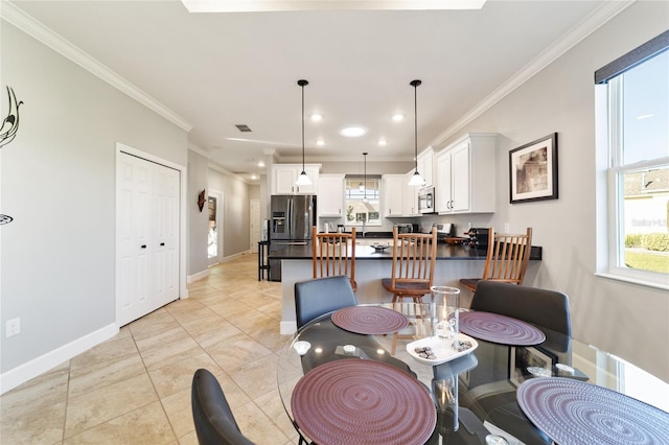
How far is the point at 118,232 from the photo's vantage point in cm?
278

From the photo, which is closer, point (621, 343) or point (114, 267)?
point (621, 343)

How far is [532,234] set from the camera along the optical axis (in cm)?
247

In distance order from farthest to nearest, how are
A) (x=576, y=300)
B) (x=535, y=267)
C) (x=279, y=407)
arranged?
1. (x=535, y=267)
2. (x=576, y=300)
3. (x=279, y=407)

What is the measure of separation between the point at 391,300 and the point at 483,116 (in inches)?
104

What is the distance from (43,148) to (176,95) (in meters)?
1.45

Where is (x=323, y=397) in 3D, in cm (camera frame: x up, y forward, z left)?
(-49, 71, 3)

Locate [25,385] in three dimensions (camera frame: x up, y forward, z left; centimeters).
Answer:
(-119, 183, 225)

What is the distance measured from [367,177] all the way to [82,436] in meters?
5.40

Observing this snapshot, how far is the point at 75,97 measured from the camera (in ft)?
7.64

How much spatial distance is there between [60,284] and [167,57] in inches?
88.6

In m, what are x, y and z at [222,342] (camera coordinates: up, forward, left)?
(-1.20, 2.51, 1.12)

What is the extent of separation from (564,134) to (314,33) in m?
2.25

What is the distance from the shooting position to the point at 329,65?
2451 millimetres

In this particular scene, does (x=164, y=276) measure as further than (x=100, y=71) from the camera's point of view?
Yes

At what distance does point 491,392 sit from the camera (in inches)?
32.0

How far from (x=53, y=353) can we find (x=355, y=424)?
9.42ft

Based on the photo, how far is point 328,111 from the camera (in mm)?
3461

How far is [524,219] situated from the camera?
260 centimetres

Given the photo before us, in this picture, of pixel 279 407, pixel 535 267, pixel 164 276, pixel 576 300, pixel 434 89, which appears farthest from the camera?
pixel 164 276

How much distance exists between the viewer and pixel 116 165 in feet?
8.96

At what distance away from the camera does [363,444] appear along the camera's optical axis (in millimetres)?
555

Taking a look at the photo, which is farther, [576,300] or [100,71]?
[100,71]
